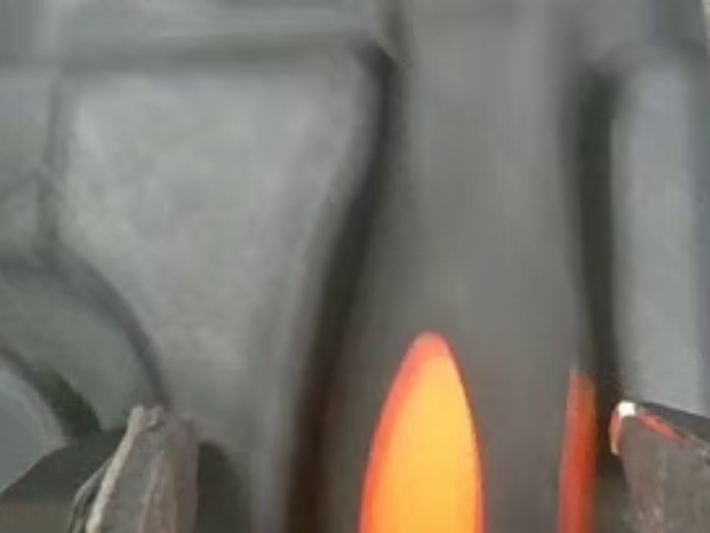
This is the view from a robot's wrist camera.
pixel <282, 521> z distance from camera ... 3.8 inches.
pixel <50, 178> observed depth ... 4.5 inches.
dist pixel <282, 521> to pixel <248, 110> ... 1.7 inches.
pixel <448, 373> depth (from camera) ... 3.6 inches.
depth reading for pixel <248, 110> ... 4.4 inches.
